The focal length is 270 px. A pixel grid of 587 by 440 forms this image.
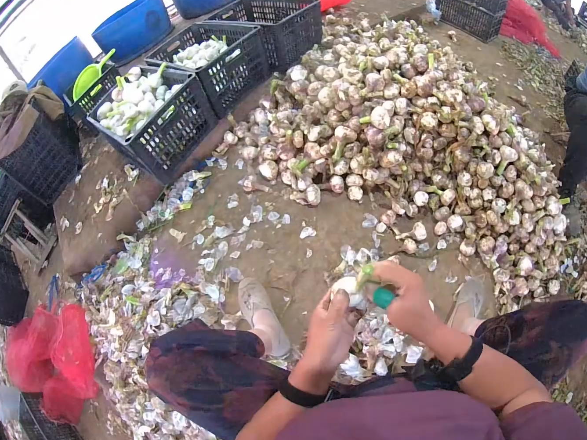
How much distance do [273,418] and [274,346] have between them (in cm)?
33.6

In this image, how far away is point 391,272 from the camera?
32.0 cm

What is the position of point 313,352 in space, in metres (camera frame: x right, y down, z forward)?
(0.023, 0.177, 0.332)

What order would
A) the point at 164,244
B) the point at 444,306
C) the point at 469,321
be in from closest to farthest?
the point at 469,321 < the point at 444,306 < the point at 164,244

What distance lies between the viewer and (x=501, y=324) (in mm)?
426

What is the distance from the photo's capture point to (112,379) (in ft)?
2.018

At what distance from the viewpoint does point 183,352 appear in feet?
1.025

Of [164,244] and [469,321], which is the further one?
[164,244]

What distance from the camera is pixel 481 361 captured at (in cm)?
25.3

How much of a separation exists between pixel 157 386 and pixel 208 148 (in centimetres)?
87.7

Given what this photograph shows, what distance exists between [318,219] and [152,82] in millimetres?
756

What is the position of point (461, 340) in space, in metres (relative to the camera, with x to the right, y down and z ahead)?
(0.211, 0.158, 0.272)

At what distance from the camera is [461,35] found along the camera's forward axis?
1.190 meters

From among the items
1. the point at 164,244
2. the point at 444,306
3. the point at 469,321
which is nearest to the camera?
the point at 469,321

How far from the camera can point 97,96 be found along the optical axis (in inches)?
39.01

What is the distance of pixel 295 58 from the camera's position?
0.959 metres

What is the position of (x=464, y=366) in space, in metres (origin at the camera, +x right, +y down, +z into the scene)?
(0.214, 0.193, 0.260)

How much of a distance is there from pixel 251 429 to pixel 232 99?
95.1cm

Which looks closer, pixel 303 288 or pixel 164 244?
pixel 303 288

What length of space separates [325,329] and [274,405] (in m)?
0.134

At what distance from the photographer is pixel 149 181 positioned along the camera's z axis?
879 mm

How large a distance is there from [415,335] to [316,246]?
20.22 inches
